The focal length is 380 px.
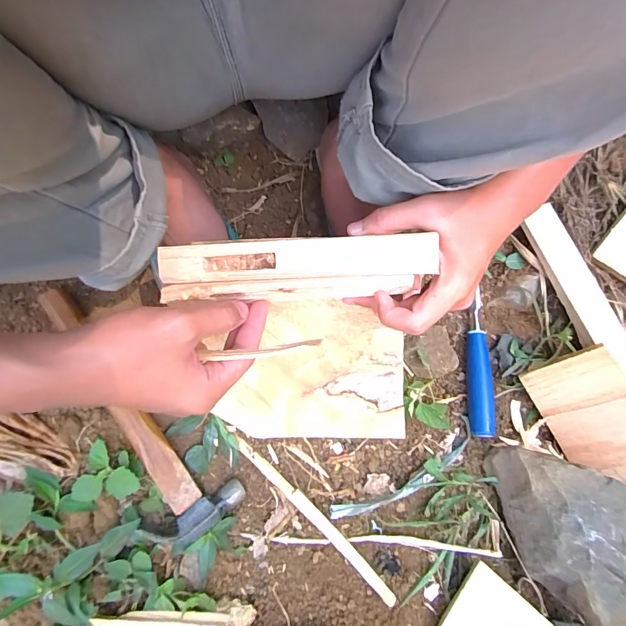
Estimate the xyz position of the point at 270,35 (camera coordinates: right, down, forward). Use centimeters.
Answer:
(-3.0, -19.9, 27.5)

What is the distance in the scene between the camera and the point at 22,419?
35.9 centimetres

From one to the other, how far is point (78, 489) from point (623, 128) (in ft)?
1.565

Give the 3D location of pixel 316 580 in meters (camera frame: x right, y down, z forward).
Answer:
(0.003, 0.240, 0.343)

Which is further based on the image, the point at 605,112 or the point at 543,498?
the point at 543,498

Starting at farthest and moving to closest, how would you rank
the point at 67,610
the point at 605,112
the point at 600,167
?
the point at 600,167, the point at 67,610, the point at 605,112

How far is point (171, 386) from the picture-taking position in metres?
0.237

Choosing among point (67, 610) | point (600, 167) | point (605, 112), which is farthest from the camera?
point (600, 167)

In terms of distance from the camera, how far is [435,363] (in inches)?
16.39

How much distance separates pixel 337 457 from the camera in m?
0.392

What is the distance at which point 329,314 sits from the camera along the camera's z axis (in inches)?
14.46

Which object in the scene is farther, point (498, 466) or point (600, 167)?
point (600, 167)

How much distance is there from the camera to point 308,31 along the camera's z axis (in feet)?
0.803

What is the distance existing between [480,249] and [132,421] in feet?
1.145

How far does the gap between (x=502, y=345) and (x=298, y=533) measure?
288 mm

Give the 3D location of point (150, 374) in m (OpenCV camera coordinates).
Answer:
(-0.097, 0.037, 0.228)

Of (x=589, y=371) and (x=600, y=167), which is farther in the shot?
(x=600, y=167)

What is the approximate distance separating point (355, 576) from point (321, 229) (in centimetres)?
36.4

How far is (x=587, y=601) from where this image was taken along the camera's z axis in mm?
308

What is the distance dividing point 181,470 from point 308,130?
0.400 meters

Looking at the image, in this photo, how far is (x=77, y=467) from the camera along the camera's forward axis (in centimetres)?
37.0

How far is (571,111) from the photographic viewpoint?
0.637ft

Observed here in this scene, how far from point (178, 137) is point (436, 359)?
41.5 cm
